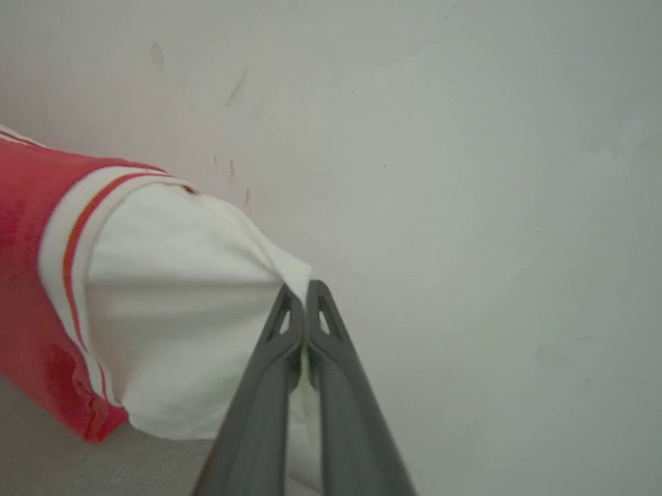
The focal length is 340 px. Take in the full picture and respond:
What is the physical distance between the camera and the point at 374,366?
29.4 centimetres

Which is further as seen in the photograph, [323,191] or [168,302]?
[323,191]

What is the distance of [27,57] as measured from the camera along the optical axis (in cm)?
22.7

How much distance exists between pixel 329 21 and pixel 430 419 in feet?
1.043

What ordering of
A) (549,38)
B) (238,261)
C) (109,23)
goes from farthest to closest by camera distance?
1. (109,23)
2. (549,38)
3. (238,261)

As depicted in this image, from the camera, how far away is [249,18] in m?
0.195

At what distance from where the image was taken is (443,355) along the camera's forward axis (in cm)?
27.6

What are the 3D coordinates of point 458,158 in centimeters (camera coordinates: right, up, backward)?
(7.7, 5.4, -21.0)

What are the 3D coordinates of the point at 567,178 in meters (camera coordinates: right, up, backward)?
(0.138, 0.040, -0.205)

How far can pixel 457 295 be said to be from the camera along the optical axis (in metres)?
0.251

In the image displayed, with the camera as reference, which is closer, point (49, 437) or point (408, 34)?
point (408, 34)

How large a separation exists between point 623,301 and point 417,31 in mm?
215

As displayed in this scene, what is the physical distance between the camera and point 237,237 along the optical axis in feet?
0.364

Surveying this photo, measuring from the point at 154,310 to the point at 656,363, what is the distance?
32.4 cm

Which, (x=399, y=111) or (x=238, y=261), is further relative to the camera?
(x=399, y=111)

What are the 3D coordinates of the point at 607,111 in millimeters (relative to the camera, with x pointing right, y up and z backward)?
(148, 73, -186)

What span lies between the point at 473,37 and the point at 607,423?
30.1 centimetres

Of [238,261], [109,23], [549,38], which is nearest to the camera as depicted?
[238,261]

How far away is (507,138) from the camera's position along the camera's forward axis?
0.660 feet

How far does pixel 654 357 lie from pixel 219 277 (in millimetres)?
301

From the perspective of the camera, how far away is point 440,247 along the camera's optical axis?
0.780 ft

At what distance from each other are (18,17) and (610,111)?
0.382m

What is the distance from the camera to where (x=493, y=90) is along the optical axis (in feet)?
0.629
